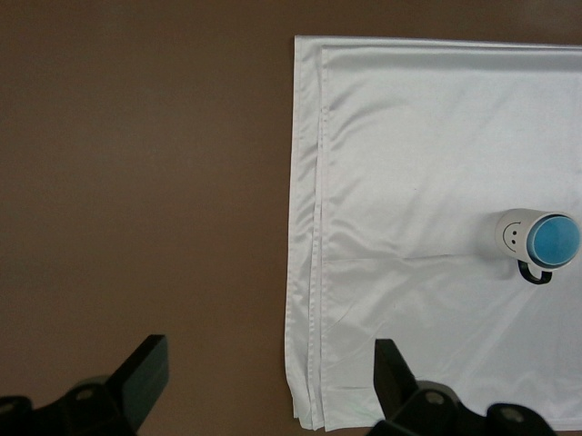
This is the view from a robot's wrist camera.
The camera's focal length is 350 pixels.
**Question:** Is the spot at 506,105 nearer than 400 millimetres to the camera or not? Answer in JSON.
**Answer:** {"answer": false}

**Question:** What is the distance between the spot at 162,369 and the spot at 119,398, measured point to point (millimeters)? Answer in JSON.
**Answer:** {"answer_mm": 34}

**Question:** What's the camera depth reading for the spot at 426,63 (millimeters)? Answer in JSON.
**Answer:** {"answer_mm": 576}

**Question:** Which of the spot at 119,398 and the spot at 162,369 is the camera farther from? Answer in JSON.
**Answer:** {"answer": "spot at 162,369"}

**Question:** Would you say the spot at 231,214 sits under 1000 millimetres away from the camera? Answer in JSON.
**Answer:** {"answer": true}

**Question:** Tell me the distance from the viewpoint to the spot at 548,314. In millimeters, please. Answer in JSON.
**Answer:** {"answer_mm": 646}

**Question:** Work out how far the spot at 231,214 is from the spot at 548,314. In millimeters, please. Answer in JSON.
**Answer:** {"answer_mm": 608}

**Question:** How far away from the viewer does the spot at 278,370 sit (millimeters)? Answer in JSON.
**Answer:** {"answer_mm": 644}

